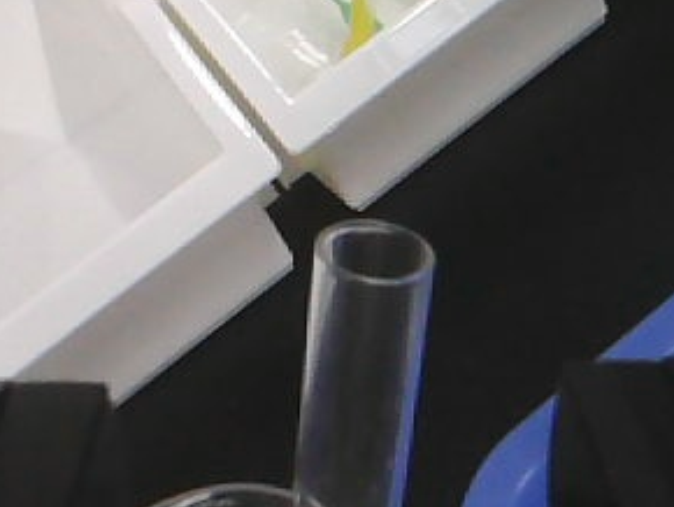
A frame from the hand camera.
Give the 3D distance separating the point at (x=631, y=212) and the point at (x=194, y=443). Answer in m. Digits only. 0.164
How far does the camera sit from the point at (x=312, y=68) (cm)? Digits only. 49.9
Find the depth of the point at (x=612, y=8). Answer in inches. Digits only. 17.9
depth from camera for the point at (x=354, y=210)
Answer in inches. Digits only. 17.2
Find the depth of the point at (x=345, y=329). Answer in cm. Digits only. 17.9
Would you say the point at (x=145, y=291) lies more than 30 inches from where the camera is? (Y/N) N
